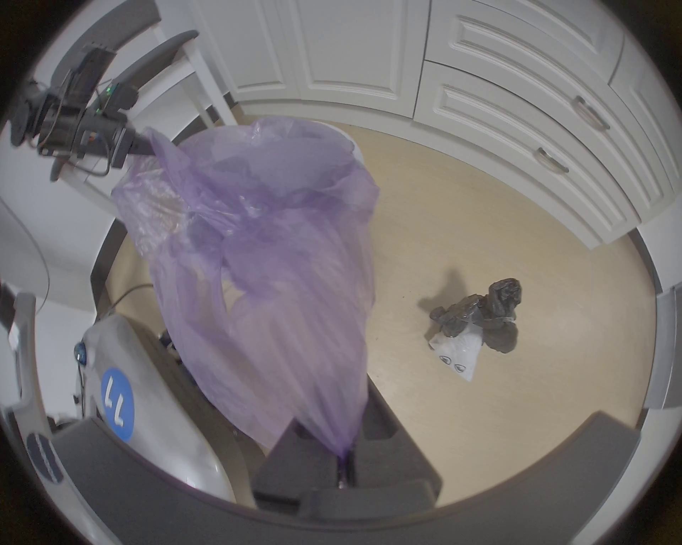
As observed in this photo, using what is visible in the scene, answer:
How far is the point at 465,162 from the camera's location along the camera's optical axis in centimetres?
45.0

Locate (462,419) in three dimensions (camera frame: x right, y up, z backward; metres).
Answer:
(0.253, -0.304, -0.275)

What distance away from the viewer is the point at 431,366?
31.5 cm

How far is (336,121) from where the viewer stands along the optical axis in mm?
548

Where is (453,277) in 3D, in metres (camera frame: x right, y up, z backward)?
(0.245, -0.008, -0.362)

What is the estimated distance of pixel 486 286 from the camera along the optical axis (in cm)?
34.7

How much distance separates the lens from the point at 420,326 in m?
0.34

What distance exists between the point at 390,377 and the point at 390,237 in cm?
29.5

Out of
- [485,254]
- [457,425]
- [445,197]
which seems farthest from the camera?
[445,197]

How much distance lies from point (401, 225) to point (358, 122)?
0.42 metres

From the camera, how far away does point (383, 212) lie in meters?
0.43

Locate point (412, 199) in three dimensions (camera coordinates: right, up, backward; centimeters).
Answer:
(18.3, 18.9, -43.0)

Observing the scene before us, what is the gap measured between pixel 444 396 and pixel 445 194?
0.48m

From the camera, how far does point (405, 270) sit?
1.242 feet

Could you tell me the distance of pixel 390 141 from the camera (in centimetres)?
50.1

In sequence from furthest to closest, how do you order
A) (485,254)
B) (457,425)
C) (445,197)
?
(445,197)
(485,254)
(457,425)

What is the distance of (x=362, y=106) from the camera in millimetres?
443

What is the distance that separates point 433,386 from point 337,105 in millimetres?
824

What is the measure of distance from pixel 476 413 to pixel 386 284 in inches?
13.79

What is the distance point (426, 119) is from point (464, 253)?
0.39 metres

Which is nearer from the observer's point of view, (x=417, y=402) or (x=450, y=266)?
(x=417, y=402)

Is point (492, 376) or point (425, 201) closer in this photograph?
point (492, 376)

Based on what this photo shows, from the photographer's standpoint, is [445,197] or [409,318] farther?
[445,197]
